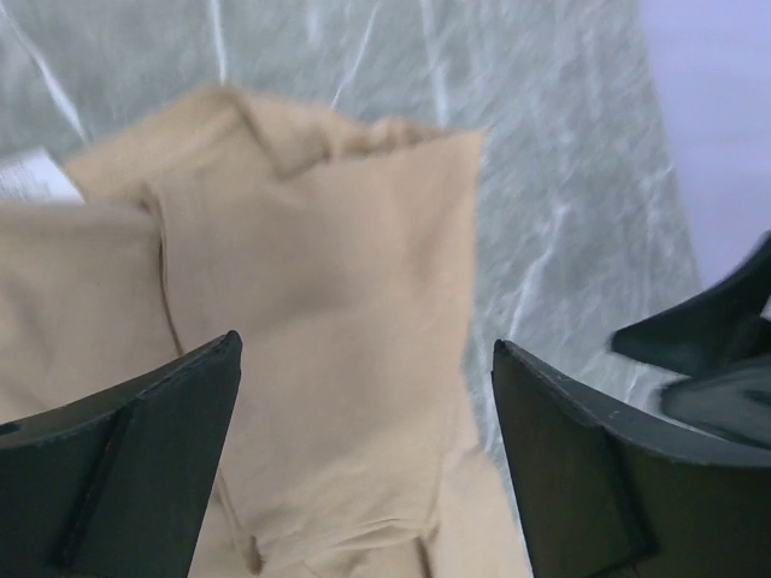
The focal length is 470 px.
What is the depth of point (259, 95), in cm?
21.5
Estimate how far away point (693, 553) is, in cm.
5.7
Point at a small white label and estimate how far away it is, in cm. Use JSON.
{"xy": [30, 175], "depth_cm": 17.1}
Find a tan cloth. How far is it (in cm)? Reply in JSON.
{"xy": [306, 229], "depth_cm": 23.8}
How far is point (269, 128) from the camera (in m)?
0.22
